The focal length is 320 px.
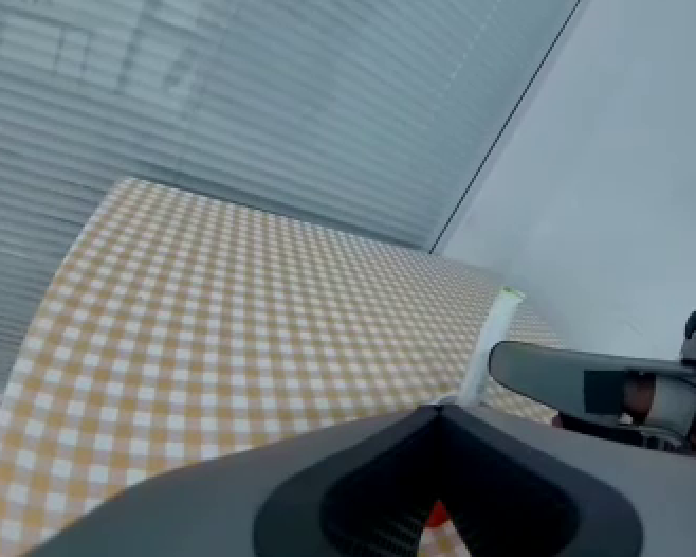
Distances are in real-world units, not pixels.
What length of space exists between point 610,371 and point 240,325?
11.06 inches

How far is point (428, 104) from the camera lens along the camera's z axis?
0.514m

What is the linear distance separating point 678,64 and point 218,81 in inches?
31.19

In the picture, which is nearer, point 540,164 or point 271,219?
point 271,219

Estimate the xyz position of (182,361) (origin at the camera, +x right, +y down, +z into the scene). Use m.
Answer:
(-0.124, 0.061, 0.235)

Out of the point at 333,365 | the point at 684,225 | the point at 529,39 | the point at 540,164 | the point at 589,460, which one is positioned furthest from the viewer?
the point at 540,164

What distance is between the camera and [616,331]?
1.555 feet

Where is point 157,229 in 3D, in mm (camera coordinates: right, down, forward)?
(-220, -52, 356)

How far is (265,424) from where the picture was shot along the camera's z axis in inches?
8.61

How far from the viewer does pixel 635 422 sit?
0.099m

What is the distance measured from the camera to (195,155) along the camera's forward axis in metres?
0.470

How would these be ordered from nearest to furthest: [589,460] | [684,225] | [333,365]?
[589,460], [333,365], [684,225]

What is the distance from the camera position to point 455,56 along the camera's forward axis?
1.539ft

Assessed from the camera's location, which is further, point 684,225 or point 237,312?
point 684,225

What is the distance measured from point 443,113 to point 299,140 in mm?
268

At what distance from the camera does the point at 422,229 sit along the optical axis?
675 millimetres

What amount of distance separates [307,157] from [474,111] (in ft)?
1.100

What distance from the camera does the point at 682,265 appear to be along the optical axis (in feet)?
1.184

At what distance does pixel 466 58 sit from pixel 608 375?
58.3cm

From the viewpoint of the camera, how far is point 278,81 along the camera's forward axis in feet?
1.440

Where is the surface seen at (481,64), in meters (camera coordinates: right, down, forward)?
(0.229, -0.403, 0.486)

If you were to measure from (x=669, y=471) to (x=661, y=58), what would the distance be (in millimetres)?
747
